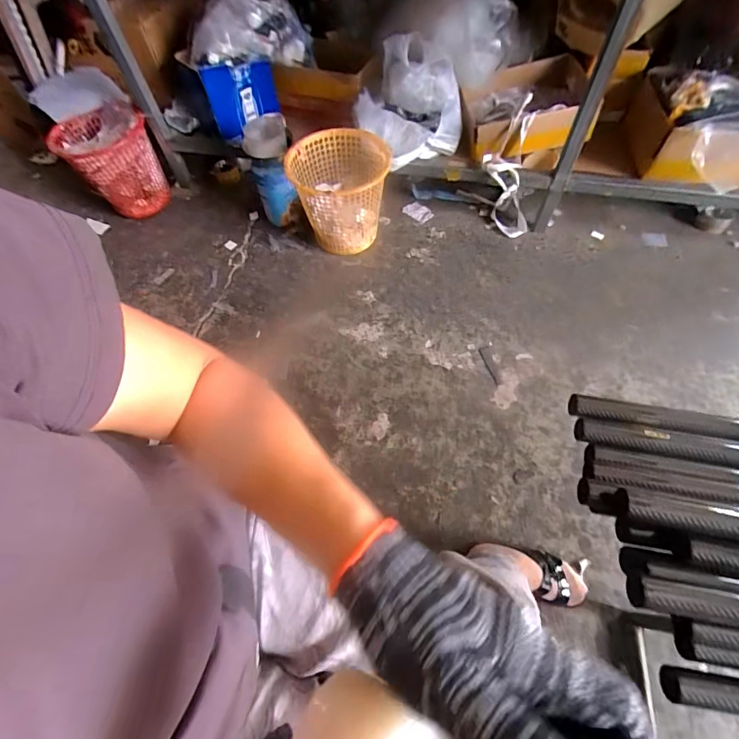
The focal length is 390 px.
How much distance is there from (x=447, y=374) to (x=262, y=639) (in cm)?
73.9

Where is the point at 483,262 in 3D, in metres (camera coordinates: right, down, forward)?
(0.342, -0.321, 1.171)

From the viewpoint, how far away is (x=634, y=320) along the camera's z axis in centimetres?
107.4

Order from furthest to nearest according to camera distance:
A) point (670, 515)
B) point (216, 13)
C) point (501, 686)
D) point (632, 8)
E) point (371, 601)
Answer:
1. point (216, 13)
2. point (632, 8)
3. point (670, 515)
4. point (371, 601)
5. point (501, 686)

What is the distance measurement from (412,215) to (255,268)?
533 millimetres

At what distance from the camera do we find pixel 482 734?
14.1 centimetres

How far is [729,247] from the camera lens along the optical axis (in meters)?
1.16

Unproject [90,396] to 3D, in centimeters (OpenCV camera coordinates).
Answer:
(-14.7, 1.4, 20.6)

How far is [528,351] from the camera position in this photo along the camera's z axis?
1031 mm

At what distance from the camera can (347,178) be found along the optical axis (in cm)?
122.4

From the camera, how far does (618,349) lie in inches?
40.57

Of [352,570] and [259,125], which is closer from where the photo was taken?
[352,570]

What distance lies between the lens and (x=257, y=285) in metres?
1.18

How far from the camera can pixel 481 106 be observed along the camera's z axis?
3.946 ft

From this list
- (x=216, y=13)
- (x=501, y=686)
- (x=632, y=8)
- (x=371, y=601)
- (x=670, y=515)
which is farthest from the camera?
(x=216, y=13)

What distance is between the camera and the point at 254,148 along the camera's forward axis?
1.11 m

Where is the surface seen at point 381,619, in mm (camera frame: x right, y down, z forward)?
(5, 112, 175)

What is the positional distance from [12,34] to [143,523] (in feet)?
5.40

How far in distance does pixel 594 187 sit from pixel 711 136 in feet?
0.86

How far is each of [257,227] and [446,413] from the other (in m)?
0.87

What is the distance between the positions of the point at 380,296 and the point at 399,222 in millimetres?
302

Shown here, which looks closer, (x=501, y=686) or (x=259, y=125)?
(x=501, y=686)
